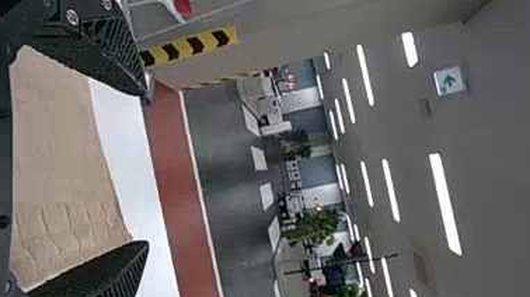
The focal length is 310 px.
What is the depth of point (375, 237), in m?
8.633
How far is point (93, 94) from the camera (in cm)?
43.1
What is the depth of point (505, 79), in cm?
231.0
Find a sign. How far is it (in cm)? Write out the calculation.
Pixel: (450, 81)
Edge pixels: (446, 68), (452, 92)
Span in the image = √((452 − 446)² + (92 − 68)²) = 25 px
Actual span ≈ 23.1 cm
Depth = focal length × actual span / span in the image = 310 × 23.1 / 25 = 286.4 cm
